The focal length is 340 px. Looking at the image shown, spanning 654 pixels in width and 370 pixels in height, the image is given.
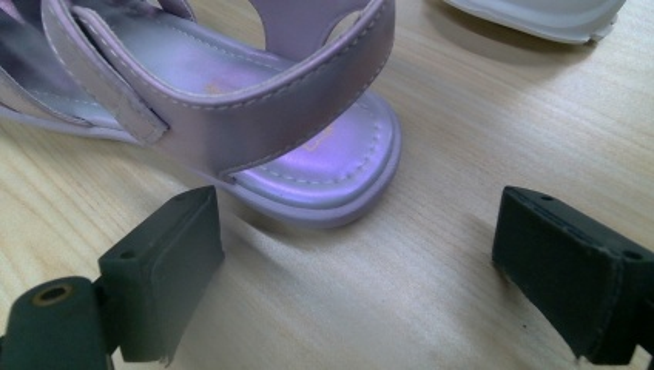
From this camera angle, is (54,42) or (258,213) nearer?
(54,42)

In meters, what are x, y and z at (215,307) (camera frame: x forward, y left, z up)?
(0.095, 0.032, -0.035)

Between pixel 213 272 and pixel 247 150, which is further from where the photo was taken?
pixel 213 272

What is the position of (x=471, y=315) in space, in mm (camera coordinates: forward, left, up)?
(93, -40, -37)

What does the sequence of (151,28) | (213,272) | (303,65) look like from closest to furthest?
(303,65) < (213,272) < (151,28)

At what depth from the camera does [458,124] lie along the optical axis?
0.125 meters

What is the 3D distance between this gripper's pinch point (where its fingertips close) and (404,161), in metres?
0.024

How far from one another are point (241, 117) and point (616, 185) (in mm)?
124

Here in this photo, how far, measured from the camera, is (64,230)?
10.5 cm

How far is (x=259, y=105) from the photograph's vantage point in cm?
6.2

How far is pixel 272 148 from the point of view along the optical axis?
70mm

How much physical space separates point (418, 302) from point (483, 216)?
3.6 centimetres

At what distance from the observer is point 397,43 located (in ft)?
0.479

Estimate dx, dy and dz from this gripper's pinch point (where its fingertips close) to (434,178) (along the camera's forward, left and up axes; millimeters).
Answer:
(2, -28, 9)

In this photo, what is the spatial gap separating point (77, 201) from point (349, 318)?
0.096 metres

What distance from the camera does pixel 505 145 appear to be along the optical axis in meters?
0.121

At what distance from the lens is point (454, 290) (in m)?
0.096

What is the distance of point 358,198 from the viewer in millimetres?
100

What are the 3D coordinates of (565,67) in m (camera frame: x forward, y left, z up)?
(0.139, -0.100, 0.049)

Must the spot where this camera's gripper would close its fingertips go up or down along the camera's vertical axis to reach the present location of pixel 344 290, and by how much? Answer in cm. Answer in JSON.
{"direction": "down", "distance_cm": 2.4}

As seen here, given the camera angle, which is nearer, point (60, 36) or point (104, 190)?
point (60, 36)

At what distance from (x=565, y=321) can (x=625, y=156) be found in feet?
0.279

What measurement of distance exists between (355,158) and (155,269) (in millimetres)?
65

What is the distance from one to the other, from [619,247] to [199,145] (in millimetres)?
83

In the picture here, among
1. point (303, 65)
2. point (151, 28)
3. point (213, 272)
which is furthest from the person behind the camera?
point (151, 28)

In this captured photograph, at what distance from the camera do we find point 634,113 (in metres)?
0.127

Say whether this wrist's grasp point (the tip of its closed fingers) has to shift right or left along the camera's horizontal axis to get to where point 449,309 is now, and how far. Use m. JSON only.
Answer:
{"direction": "right", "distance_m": 0.026}
